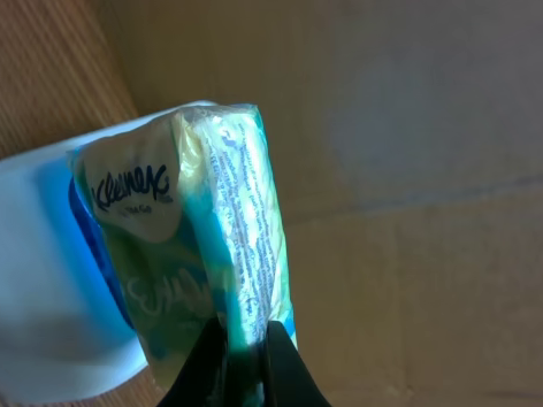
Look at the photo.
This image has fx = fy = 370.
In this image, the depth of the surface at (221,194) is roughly 8.0 centimeters.
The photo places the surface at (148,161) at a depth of 8.1 centimeters.
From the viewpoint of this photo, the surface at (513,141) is 19.1 centimeters away.
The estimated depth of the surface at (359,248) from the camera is 24.2 centimeters.
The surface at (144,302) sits 9.9 centimeters from the camera.
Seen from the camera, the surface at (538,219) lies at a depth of 19.9 centimeters.
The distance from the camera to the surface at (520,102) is 18.3 centimeters.
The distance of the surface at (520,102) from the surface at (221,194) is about 17.3 centimeters.
